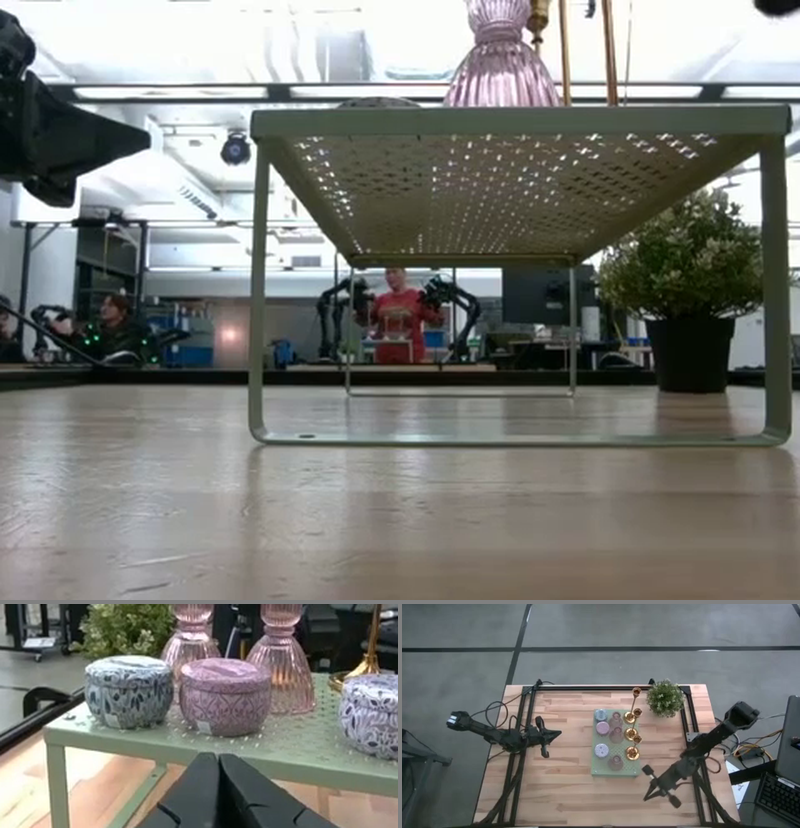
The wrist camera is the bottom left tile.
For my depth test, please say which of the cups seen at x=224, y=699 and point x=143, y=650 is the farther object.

point x=143, y=650

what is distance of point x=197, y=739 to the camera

12 in

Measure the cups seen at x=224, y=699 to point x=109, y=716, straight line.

3 in

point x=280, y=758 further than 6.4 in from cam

yes

